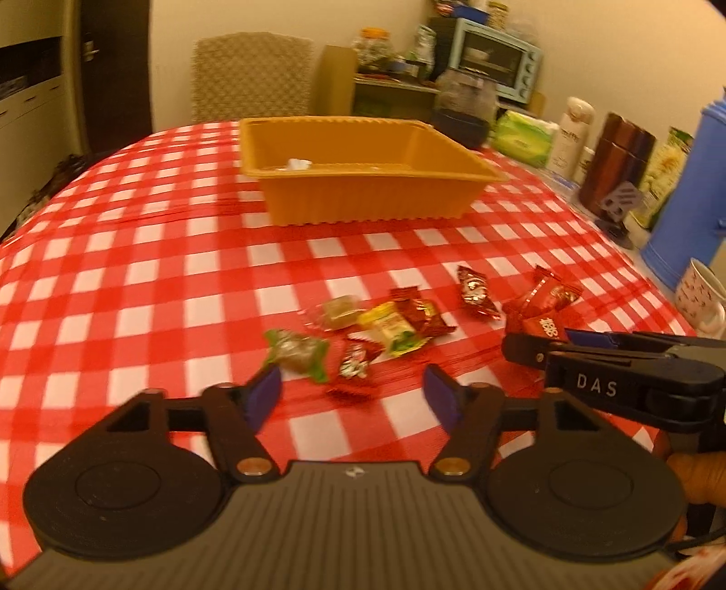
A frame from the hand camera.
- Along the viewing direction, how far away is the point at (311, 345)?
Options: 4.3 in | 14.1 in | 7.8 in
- 7.8 in
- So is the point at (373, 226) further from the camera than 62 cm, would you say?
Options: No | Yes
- No
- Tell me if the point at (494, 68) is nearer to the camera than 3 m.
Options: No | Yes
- Yes
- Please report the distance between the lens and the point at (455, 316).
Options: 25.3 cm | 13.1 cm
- 25.3 cm
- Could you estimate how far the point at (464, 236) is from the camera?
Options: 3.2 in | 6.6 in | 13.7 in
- 13.7 in
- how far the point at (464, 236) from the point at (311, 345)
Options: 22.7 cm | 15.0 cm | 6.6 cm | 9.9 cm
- 22.7 cm
